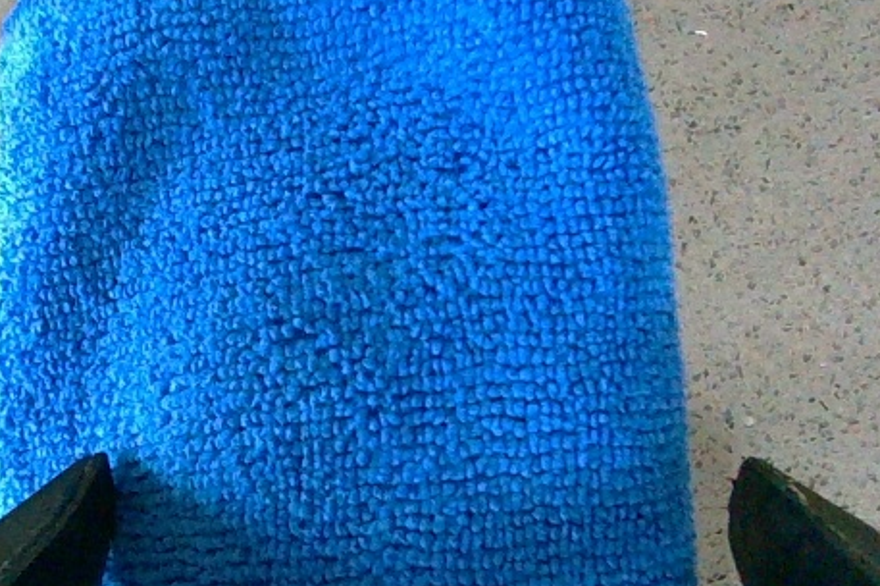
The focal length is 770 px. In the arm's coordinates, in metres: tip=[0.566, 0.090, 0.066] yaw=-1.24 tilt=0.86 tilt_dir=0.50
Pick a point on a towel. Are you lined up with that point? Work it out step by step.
Towel: at (328, 238)
Spot straight below the gripper: (411, 488)
Error right in the picture ≈ -0.008 m
Error up in the picture ≈ 0.028 m
Picture right, in the arm's axes = (cos(yaw), sin(yaw)) = (cos(-1.24), sin(-1.24)) = (0.325, -0.946)
Picture up, in the arm's axes = (-sin(yaw), cos(yaw)) = (0.946, 0.325)
Move = error right × picture right + error up × picture up = -0.008 × (0.325, -0.946) + 0.028 × (0.946, 0.325) = (0.024, 0.017) m
New position = tip + move = (0.566, 0.090) + (0.024, 0.017) = (0.590, 0.107) m
Distance to move = √(0.024² + 0.017²) = 0.029 m
Lined up (within 0.02 m)? 0.029 ≥ 0.02, so no
